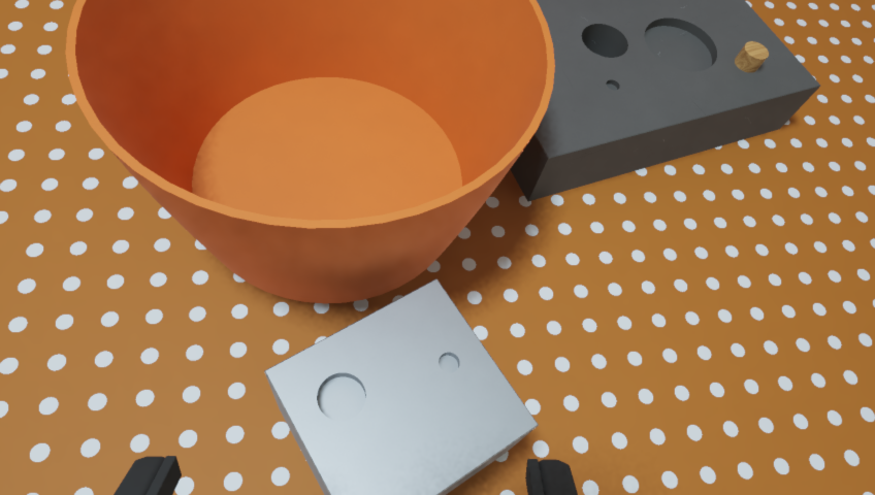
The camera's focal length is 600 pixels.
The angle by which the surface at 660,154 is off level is 90 degrees.
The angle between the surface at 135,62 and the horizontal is 80 degrees.
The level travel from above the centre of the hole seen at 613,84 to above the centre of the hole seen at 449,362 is 22.3 cm.
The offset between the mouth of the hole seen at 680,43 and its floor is 0.7 cm.
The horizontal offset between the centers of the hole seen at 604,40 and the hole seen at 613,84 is 4.1 cm.
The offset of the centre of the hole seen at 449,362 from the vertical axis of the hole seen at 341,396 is 4.8 cm.
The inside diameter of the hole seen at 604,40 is 3.2 cm.
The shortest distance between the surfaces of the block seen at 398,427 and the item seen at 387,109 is 1.5 cm.
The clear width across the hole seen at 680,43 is 5.2 cm.
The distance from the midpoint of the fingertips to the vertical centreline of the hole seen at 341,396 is 4.6 cm.
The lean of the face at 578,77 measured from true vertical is 90 degrees.
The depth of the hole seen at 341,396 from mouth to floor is 0.6 cm.
